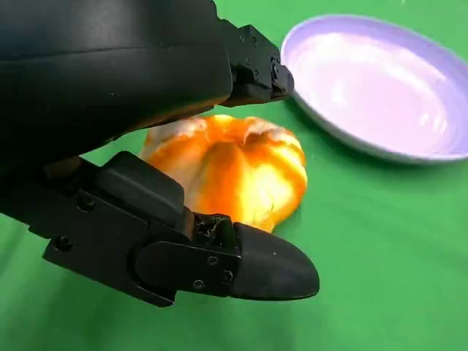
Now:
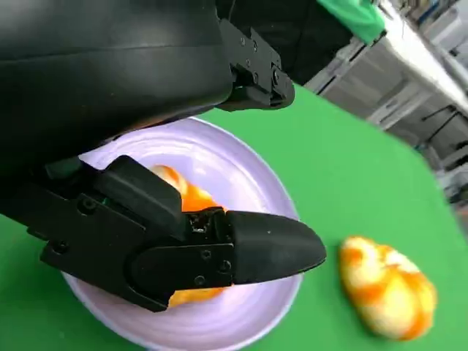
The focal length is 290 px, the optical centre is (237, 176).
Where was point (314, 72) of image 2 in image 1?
out of view
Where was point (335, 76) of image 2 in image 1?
out of view
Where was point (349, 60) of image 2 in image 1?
out of view
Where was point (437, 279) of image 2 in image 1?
out of view
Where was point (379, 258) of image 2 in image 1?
out of view
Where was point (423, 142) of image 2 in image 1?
out of view
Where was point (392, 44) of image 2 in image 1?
out of view
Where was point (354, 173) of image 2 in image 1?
out of view
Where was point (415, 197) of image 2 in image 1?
out of view
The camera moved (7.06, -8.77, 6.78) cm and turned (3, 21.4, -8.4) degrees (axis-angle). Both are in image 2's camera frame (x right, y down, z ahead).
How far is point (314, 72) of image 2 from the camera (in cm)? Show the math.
Match in image 1: out of view, so can't triangulate
Estimated depth ≈ 96.6 cm
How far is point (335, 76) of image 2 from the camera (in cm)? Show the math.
Match in image 1: out of view, so can't triangulate
Estimated depth ≈ 98.3 cm
